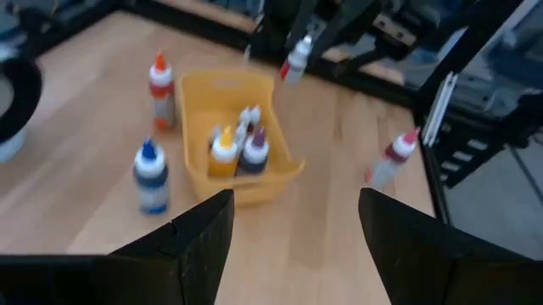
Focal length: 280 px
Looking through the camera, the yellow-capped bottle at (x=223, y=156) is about 303 mm away.
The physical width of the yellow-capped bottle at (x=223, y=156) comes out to 28 mm.
